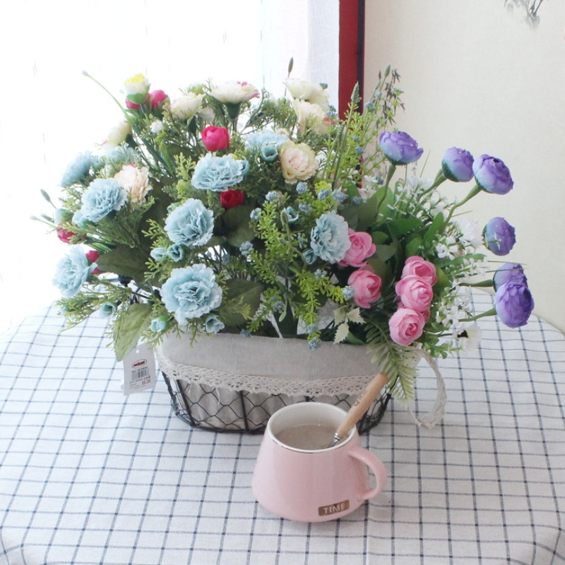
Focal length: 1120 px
Q: What depth does the camera see the wooden spoon at?
[1] 2.0 feet
[2] 3.6 feet
A: 2
Q: How far does point (524, 42) lie from the point of view of this shot?
[1] 7.5 feet
[2] 4.6 feet
A: 2
Q: Depth of the floral basket arrangement from the viewer?
[1] 7.5 feet
[2] 3.6 feet
[3] 15.8 feet
[4] 1.7 feet
A: 2
Q: How long would a straight line from the wire mesh basket at (251, 407) to the pink ceramic mug at (314, 467) be?
A: 0.5 feet
Q: Figure out whether the pink ceramic mug or the hang tag with text at (139, 369) is nearer the camera.
[1] the hang tag with text
[2] the pink ceramic mug
A: 2
Q: How far back from the lens is point (9, 20)?
[1] 18.3 feet
[2] 2.8 feet
[3] 9.8 feet
[4] 5.2 feet
A: 4
